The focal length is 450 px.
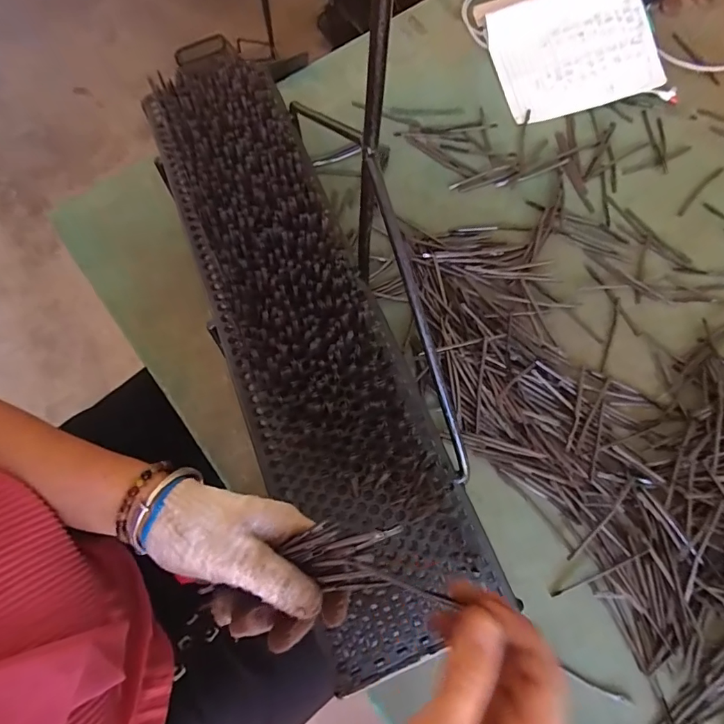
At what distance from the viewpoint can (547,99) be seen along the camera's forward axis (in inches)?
23.78

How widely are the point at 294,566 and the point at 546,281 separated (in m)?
0.398

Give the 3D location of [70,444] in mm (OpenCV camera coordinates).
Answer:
(-201, 58, 326)

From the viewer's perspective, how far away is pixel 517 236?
0.532m

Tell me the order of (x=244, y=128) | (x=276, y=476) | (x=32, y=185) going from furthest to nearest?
1. (x=32, y=185)
2. (x=244, y=128)
3. (x=276, y=476)

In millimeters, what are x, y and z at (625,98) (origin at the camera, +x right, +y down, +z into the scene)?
(350, -347, 587)

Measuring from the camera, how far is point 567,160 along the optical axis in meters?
0.571

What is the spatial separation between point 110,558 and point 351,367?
0.918 ft

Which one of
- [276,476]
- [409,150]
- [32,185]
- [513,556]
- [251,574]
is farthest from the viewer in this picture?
[32,185]

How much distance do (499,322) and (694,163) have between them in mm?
351

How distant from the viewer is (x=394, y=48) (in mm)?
680

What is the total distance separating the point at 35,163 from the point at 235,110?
4.099ft

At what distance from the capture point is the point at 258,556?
28.6 cm

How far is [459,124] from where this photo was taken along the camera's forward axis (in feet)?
1.957

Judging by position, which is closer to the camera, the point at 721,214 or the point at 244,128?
the point at 244,128

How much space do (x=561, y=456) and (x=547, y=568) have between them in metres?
0.103

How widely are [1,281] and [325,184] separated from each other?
120.0 centimetres

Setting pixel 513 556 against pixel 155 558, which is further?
pixel 513 556

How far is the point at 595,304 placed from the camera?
49.6 centimetres

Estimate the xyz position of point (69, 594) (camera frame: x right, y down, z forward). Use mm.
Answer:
(-181, 145, 290)

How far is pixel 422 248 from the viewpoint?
52.8cm

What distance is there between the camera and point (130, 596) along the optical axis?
409 millimetres

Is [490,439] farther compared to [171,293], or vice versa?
[171,293]
